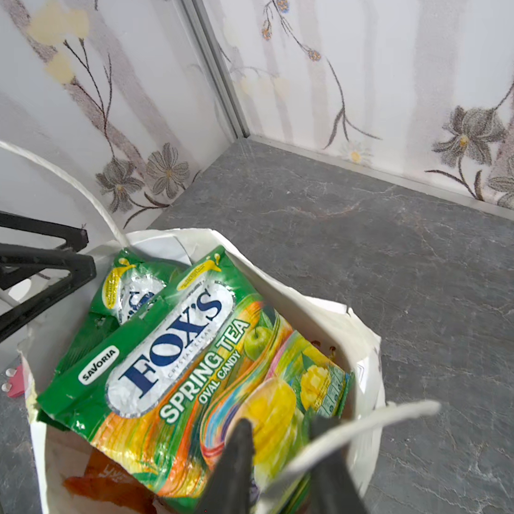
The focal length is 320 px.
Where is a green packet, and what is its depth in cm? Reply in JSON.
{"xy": [209, 363], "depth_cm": 20.2}
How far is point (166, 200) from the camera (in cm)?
72.5
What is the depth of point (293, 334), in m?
0.227
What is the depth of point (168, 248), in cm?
24.7
